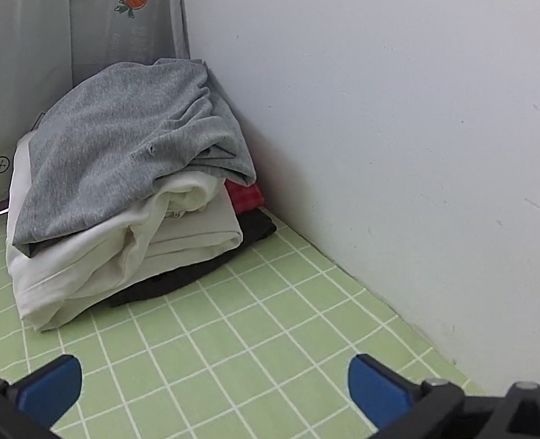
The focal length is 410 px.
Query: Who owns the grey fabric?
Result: Can't tell from the photo
Query: checking depth order, the surface at (538,328) or the surface at (320,46) nearer the camera? Reply in plain English.
Result: The surface at (538,328), by the look of it.
Query: Say how far the surface at (235,154) is from the surface at (95,413). Reply in plain English.
Result: Just about 10.2 inches.
Query: Depth estimate for the white wall at (432,91), please. Reply in plain English.
Result: Approximately 9.6 inches.
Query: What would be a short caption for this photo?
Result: Pile of fabric in a corner
Query: How far would I have to move to get from the surface at (217,311) to the white wall at (432,91) in a straight line? Reply in plain English.
Result: Close to 10.2 inches.
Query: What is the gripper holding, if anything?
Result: Nothing
